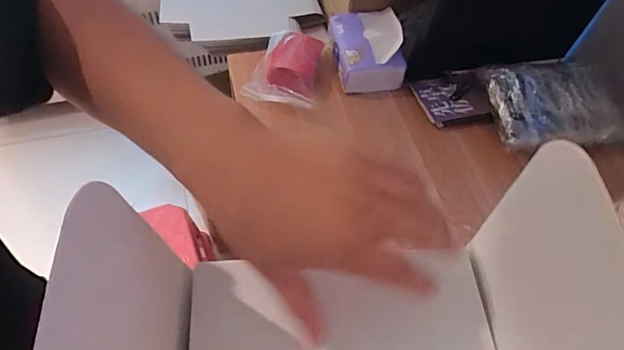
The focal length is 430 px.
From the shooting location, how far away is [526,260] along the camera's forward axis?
24.8 centimetres

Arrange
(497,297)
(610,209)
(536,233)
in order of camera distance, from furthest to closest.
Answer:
(497,297) → (536,233) → (610,209)

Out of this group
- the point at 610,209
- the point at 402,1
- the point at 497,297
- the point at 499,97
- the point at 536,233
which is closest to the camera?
the point at 610,209

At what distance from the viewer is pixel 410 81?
70.8 cm

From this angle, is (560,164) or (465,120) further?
(465,120)

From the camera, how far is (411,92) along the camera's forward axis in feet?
2.244

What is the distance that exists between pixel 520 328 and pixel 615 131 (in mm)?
523

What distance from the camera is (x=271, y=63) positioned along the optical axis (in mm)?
654

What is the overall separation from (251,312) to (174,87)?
0.480 feet

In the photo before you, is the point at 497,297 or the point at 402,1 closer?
the point at 497,297

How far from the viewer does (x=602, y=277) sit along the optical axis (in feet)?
0.731

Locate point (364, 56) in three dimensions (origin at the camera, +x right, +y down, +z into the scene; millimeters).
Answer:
(81, -184, 659)

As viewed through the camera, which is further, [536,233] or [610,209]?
[536,233]

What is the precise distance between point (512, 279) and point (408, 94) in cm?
47.4

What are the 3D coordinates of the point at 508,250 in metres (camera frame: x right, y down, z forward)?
(0.116, 0.045, 0.254)

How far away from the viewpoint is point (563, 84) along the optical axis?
0.640m

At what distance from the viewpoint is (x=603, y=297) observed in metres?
0.226

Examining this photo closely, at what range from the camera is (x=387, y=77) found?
2.214 feet

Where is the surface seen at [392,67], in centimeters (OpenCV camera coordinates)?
(12.5, -16.8, 66.1)

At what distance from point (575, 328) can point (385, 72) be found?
0.496m

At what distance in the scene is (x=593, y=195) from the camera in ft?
0.681

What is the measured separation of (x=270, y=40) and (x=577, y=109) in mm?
505

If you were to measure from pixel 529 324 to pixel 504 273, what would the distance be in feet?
0.104
